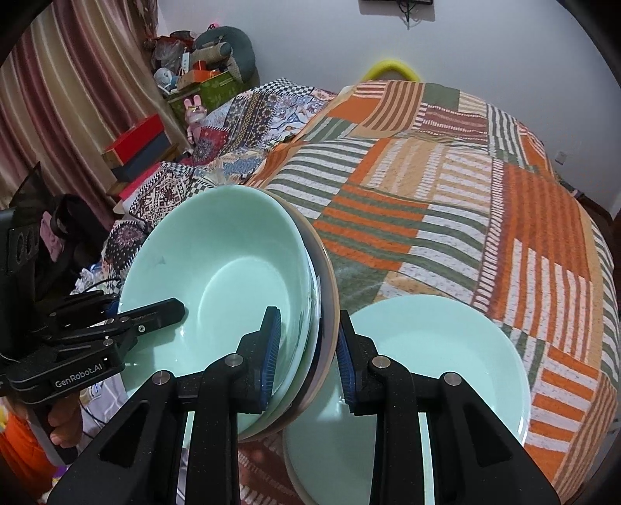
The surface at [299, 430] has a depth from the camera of 13.0 centimetres.
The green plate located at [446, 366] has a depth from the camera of 14.6 centimetres.
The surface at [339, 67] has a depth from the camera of 112.4 centimetres.
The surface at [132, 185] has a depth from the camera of 67.3 centimetres.
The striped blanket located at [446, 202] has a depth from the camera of 24.7 centimetres.
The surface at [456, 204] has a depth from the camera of 24.1 centimetres.
